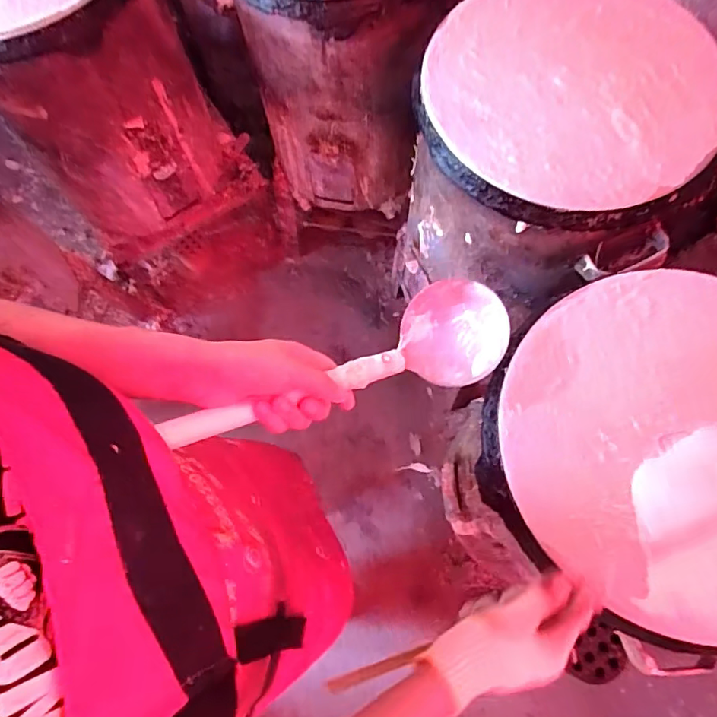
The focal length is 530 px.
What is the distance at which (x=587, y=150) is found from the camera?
665 millimetres

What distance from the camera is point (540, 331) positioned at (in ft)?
1.95

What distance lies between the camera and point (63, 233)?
64.12 inches

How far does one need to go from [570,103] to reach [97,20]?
0.69m

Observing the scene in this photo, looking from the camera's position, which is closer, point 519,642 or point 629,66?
point 519,642

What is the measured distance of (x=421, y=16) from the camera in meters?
0.83

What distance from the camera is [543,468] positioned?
0.55m

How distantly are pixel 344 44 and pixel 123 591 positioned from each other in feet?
2.75

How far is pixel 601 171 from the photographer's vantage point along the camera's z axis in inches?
25.84

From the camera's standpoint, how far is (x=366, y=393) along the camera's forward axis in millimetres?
1551

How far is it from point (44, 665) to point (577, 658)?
75.0 centimetres

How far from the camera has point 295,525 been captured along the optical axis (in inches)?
26.39

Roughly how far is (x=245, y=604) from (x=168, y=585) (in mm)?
155

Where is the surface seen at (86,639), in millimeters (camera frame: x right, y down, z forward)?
(-127, 131, 237)

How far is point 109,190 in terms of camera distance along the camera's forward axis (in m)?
1.07

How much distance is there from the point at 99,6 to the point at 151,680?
0.90m

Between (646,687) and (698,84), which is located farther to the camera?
(646,687)

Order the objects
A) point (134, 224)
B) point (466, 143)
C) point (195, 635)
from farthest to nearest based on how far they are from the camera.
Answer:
point (134, 224) → point (466, 143) → point (195, 635)

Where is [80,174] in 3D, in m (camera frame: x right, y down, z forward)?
(-0.541, -0.357, 1.024)

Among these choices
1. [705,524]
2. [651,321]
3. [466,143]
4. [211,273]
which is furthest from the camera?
[211,273]

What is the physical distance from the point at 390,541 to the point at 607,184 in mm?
1004

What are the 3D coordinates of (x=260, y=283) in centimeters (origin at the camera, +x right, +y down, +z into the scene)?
(-30.3, -22.8, 162.7)

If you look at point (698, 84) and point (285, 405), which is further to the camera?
point (698, 84)
